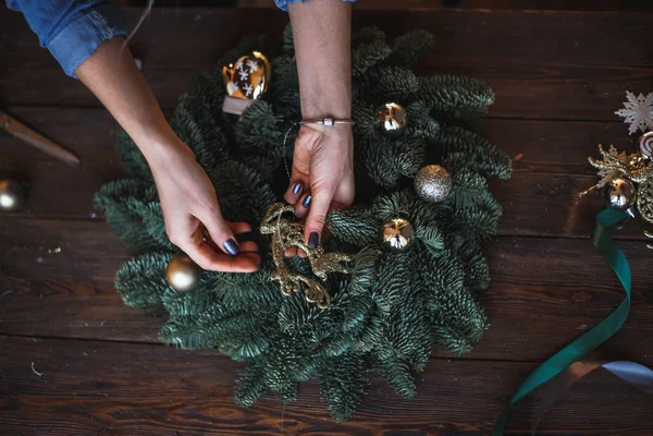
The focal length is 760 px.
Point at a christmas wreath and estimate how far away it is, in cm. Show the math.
Position in the image: (373, 238)
Opposite edges: (128, 303), (504, 156)
Size in pixels = sqrt((504 - 128)^2 + (303 - 156)^2) = 404 px
Physical size: about 42.9 cm
Distance = focal length * physical size / size in pixels = 760 * 42.9 / 404 = 80.7 cm
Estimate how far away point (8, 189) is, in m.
0.907
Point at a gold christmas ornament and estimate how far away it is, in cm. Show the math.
Position in the image: (315, 256)
Opposite edges: (268, 210), (330, 303)
Size in pixels = sqrt((330 - 268)^2 + (303 - 210)^2) = 112 px
Physical size: about 11.3 cm
Distance = focal length * physical size / size in pixels = 760 * 11.3 / 112 = 76.7 cm
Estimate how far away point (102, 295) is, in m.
0.904
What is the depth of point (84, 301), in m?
0.906
